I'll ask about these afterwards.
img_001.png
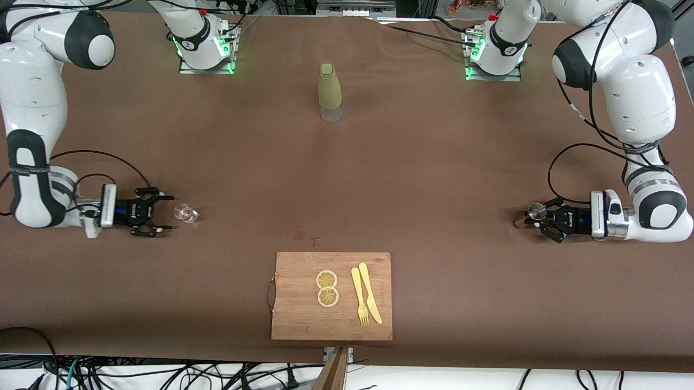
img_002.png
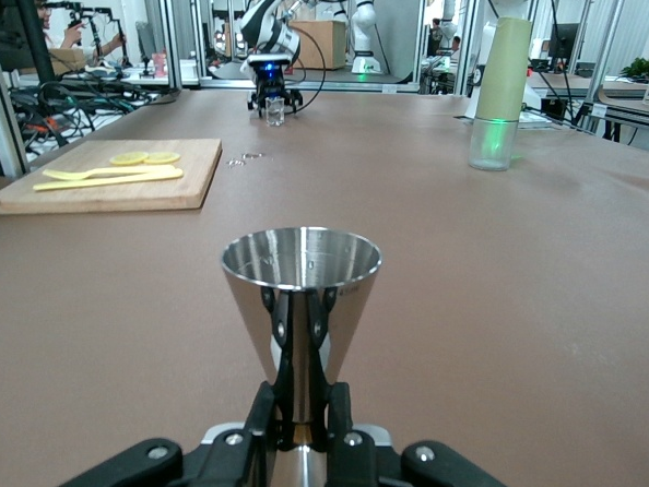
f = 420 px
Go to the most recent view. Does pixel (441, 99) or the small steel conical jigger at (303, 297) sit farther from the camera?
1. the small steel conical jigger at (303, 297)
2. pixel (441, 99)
2.
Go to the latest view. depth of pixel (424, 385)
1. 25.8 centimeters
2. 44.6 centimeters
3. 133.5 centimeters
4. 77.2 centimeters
1.
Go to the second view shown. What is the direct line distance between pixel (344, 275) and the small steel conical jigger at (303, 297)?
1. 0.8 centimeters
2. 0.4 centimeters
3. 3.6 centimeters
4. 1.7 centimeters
3.
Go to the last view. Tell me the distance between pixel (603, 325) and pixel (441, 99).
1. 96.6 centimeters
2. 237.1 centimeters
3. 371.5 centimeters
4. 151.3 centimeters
4.
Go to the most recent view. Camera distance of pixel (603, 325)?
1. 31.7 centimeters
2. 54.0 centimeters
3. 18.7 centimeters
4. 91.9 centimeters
1.
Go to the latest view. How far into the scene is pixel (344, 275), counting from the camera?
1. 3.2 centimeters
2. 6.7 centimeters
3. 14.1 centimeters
3.
